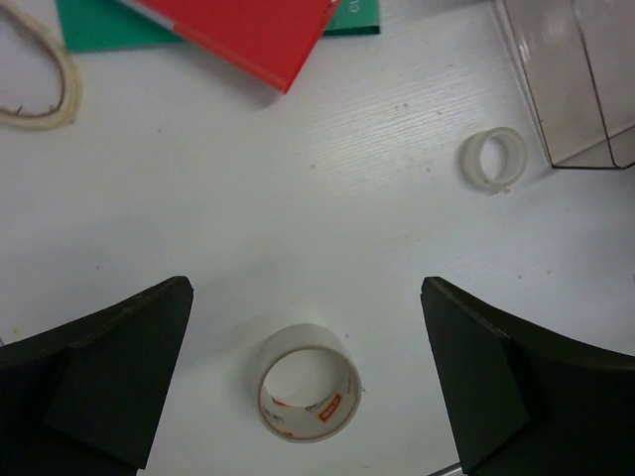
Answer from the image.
How far are the gripper fingertips from the tape roll at 314,420?
A. 46.4 cm B. 22.9 cm

B

For the red notebook, what's the left/right correction for the gripper?
A. right 3.0 cm B. left 3.0 cm

B

How far ahead of the fingertips, along the approach axis, is the red notebook?
A. 42.7 cm B. 19.7 cm

B

